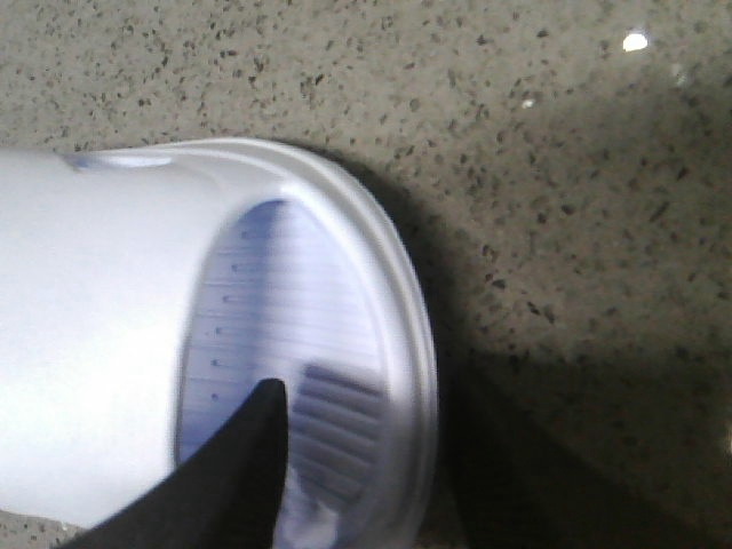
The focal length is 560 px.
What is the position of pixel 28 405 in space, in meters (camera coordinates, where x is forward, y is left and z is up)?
(0.111, 0.068, -0.028)

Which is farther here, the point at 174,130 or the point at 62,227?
the point at 174,130

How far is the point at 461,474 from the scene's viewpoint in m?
0.106

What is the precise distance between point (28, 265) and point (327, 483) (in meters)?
0.077

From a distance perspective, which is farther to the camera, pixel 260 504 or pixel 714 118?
pixel 714 118

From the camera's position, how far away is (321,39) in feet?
0.513

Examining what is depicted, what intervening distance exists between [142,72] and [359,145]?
0.289 feet

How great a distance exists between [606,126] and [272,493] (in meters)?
0.099

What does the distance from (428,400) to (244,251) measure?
0.175 ft

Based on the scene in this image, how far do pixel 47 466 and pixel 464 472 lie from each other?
8.2cm

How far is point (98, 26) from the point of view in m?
0.199

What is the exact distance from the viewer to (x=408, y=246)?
5.46 inches

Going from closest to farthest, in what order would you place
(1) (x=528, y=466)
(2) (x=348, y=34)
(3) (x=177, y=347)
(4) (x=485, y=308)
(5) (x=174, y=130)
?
(1) (x=528, y=466) → (3) (x=177, y=347) → (4) (x=485, y=308) → (2) (x=348, y=34) → (5) (x=174, y=130)

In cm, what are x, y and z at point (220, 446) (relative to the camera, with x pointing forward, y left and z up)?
(8.6, 2.3, -2.8)

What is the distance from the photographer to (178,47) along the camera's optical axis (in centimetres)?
18.0

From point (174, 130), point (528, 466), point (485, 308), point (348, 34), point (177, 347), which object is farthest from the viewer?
point (174, 130)

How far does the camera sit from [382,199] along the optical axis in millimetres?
143

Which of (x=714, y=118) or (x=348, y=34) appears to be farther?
(x=348, y=34)

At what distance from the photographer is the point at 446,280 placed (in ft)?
0.438

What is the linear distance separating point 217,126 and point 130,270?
0.227ft

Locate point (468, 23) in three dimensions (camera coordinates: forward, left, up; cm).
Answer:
(13.8, -2.4, 5.8)

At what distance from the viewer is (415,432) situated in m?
0.107

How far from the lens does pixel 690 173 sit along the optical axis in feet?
0.372
